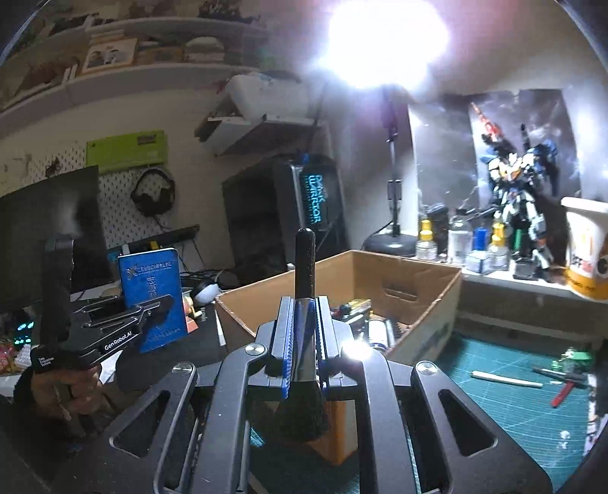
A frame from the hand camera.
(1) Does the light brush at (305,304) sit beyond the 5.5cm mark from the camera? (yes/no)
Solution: yes
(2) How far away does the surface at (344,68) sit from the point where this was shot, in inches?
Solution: around 20.6in
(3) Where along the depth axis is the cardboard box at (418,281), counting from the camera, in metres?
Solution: around 0.422m
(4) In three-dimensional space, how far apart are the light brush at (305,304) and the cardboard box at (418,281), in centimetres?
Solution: around 38.1cm
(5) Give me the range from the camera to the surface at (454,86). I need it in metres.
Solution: around 0.388m
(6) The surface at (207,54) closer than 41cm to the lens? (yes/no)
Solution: no
